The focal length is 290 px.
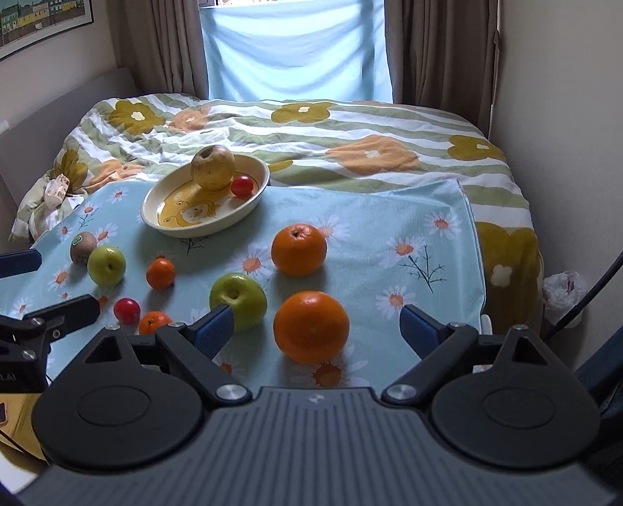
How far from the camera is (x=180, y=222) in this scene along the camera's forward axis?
379mm

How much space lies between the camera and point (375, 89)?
57.39 inches

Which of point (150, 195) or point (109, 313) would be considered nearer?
point (109, 313)

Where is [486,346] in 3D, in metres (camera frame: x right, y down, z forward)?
(0.055, 0.034, 0.077)

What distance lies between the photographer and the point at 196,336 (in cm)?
9.5

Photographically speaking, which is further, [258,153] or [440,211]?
[258,153]

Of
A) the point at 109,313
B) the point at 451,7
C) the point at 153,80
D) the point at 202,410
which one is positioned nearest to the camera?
the point at 202,410

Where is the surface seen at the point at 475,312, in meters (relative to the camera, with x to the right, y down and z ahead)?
(0.148, 0.067, 0.233)

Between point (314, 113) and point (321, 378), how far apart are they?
109.2 cm

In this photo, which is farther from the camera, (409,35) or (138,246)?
(409,35)

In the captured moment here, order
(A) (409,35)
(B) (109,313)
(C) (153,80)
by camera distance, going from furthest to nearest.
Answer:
(C) (153,80) > (A) (409,35) > (B) (109,313)

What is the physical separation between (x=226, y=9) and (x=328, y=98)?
0.847 m

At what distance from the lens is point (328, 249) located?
1.086 ft

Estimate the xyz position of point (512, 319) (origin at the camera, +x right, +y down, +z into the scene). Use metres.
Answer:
(0.419, 0.170, 0.497)

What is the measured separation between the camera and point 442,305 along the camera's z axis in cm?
26.1

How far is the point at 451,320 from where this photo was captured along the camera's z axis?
0.247 metres

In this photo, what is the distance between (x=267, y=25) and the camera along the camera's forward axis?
1.289 metres

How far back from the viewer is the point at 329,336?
0.210m

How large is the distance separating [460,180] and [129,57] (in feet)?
6.471

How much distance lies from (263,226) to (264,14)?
1.538m

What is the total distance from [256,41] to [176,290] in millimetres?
1616

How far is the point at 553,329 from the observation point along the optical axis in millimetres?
417

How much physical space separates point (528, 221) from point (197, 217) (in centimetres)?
67.5
